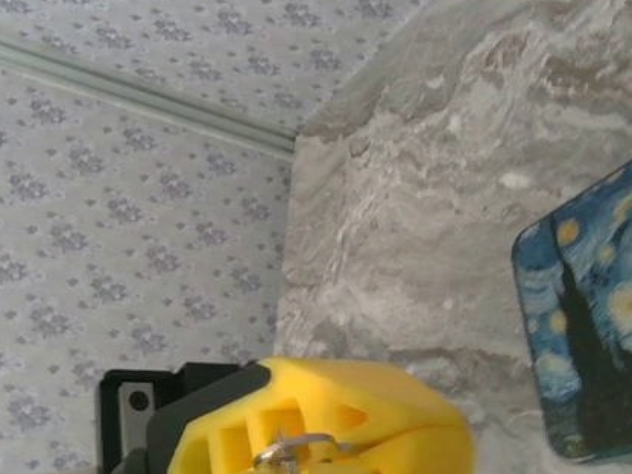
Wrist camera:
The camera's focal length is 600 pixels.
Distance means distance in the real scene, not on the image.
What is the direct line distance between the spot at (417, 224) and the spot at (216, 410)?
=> Straight-line distance, the spot at (417, 224) to the spot at (216, 410): 0.466m.
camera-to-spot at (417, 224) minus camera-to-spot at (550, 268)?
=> The distance from the camera to the spot at (417, 224) exceeds that to the spot at (550, 268) by 0.256m.
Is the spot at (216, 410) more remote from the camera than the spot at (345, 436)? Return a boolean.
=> true
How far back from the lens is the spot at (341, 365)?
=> The camera's distance to the spot at (341, 365) comes out to 0.123m.
